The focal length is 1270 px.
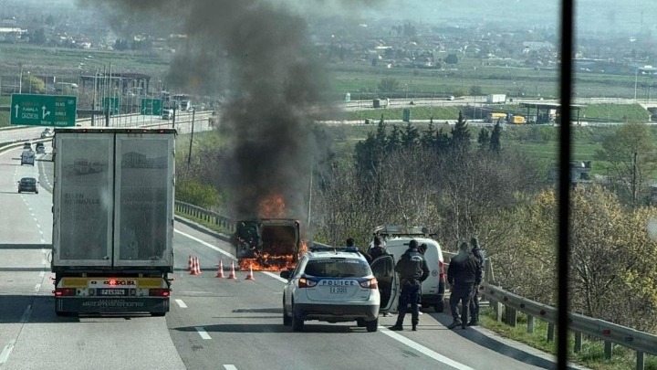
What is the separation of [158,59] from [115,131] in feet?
185

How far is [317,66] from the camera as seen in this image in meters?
54.1

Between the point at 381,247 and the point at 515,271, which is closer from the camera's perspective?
the point at 381,247

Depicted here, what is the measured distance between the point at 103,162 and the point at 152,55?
48.3 meters

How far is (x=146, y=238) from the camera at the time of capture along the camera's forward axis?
72.8 feet

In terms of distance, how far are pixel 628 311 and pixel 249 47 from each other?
59.5 ft

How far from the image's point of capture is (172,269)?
22219 mm

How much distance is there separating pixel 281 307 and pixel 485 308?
13.2 ft

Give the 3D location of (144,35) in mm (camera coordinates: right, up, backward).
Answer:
(-7385, 6010, -51125)

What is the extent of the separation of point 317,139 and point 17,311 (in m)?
30.7

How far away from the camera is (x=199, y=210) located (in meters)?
65.4

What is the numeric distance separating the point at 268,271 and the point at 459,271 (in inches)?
636

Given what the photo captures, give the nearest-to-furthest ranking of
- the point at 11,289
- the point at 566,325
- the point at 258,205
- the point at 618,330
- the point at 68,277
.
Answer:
the point at 566,325 → the point at 618,330 → the point at 68,277 → the point at 11,289 → the point at 258,205

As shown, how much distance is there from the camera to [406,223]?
164ft

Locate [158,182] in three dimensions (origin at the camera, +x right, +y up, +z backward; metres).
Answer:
(-2.96, 0.05, -22.14)

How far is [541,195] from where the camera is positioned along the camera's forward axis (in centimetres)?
7519

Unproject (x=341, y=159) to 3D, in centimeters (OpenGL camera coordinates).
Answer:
(83, 160, -7981)

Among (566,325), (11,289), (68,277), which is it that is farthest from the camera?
(11,289)

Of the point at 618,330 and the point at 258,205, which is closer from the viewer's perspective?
the point at 618,330

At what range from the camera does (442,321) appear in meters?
22.9

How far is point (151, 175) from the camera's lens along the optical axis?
72.7 feet

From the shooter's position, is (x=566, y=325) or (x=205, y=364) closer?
(x=566, y=325)

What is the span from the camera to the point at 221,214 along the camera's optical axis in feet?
214
